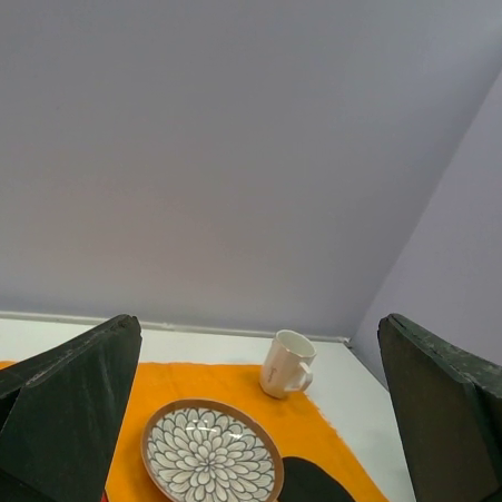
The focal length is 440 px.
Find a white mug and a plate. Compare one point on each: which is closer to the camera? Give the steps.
White mug: at (287, 373), depth ≈ 79.3 cm
Plate: at (210, 456), depth ≈ 62.1 cm
Depths: 62.1 < 79.3
Answer: plate
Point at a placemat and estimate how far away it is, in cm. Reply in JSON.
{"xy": [326, 492], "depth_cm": 66.0}
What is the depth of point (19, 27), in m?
0.56
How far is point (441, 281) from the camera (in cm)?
103.9
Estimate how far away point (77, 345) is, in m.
0.11
